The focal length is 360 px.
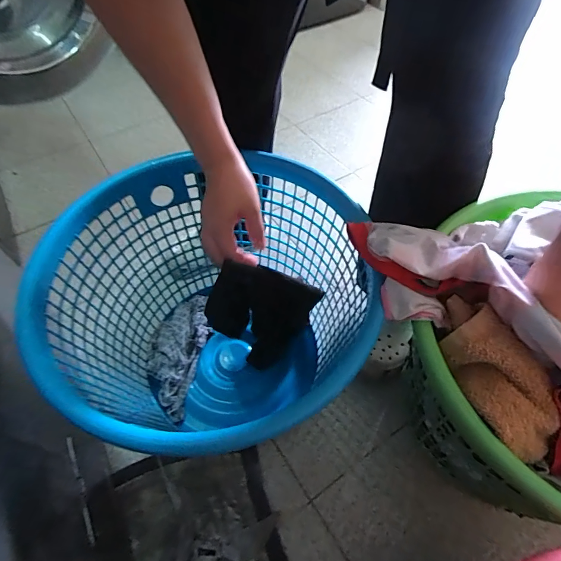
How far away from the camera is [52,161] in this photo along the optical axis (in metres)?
1.139

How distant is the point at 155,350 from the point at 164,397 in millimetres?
98

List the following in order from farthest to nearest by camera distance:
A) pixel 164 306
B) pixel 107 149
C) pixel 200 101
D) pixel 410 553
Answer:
pixel 107 149
pixel 164 306
pixel 410 553
pixel 200 101

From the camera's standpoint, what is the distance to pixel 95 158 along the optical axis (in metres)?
1.184

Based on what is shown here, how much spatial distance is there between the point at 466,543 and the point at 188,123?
2.351 feet

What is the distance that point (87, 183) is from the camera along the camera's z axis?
3.752ft

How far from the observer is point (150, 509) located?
583mm

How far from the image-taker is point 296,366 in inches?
28.06

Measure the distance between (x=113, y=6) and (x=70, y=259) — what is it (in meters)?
0.322

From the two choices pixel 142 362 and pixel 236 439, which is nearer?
pixel 236 439

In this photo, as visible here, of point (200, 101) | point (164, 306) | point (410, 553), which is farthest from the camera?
point (164, 306)

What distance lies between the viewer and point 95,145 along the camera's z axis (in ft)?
3.944

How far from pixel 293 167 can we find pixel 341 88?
0.911 m

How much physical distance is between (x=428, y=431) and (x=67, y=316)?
53.2 centimetres

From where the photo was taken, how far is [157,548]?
1.786ft

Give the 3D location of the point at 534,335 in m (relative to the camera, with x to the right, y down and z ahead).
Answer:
(0.247, 0.053, 0.354)

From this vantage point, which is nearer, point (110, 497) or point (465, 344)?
point (465, 344)

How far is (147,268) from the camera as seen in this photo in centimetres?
67.2

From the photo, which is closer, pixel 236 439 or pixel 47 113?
pixel 236 439

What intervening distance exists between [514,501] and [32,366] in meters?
0.575

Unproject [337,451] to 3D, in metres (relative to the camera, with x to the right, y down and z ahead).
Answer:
(0.101, 0.301, 0.642)

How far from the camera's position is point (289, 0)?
457mm

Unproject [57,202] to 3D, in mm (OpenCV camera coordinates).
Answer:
(-656, -230, 1071)
